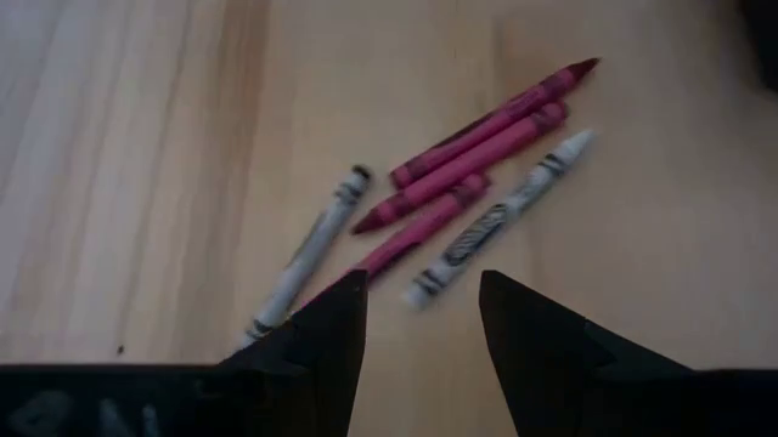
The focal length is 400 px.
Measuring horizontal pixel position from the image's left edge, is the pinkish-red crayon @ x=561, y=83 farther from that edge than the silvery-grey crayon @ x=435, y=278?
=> yes
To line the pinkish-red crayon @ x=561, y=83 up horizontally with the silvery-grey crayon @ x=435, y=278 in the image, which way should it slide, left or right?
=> left
